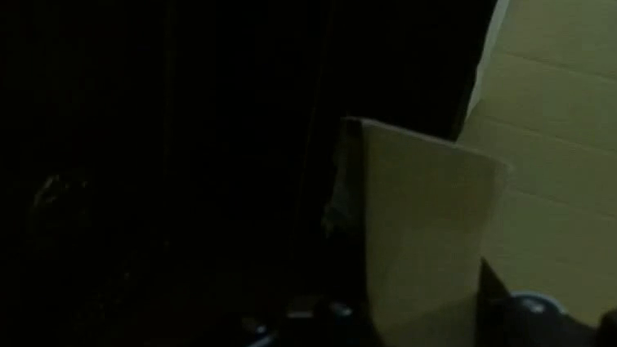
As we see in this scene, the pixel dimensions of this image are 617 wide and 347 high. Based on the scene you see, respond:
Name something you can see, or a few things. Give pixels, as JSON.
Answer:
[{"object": "book", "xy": [430, 225]}]

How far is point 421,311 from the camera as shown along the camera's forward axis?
0.14m

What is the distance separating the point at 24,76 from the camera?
1.198 ft

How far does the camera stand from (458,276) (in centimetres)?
13.9

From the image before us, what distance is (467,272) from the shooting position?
13.9cm
